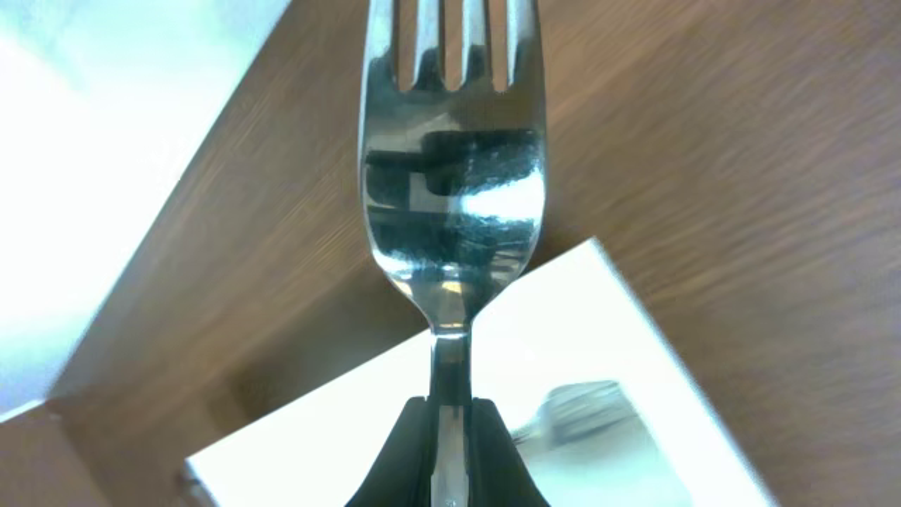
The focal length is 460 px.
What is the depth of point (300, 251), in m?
0.33
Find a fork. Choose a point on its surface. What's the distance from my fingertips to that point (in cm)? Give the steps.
Where the fingertips would meet: at (445, 419), depth ≈ 9.5 cm
Fork: at (452, 142), depth ≈ 7.4 cm
Forward = object depth − fingertip depth = 7.4 − 9.5 = -2.1 cm
Right of the fingertips ≈ 0.1 cm
Down from the fingertips ≈ -5.2 cm
Total distance = √(forward² + right² + down²) = √((-2.1)² + 0.1² + (-5.2)²) = 5.6 cm
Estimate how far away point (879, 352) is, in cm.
17.5
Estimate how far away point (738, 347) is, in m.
0.20
